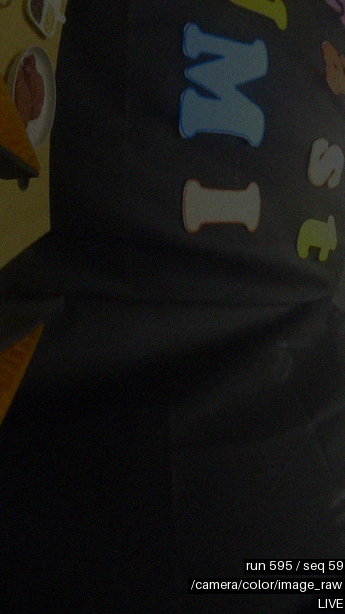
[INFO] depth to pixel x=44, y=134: 0.413 m
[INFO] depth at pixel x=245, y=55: 0.539 m
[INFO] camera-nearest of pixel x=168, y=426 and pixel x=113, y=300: Pixel x=168, y=426
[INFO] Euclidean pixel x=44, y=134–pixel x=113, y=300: 0.562 m
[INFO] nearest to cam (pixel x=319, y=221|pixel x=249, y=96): Pixel x=249, y=96
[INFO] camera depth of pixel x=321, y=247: 0.998 m
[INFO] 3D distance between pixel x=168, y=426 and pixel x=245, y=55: 1.025 m
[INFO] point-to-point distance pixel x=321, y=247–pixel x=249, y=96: 0.700 m
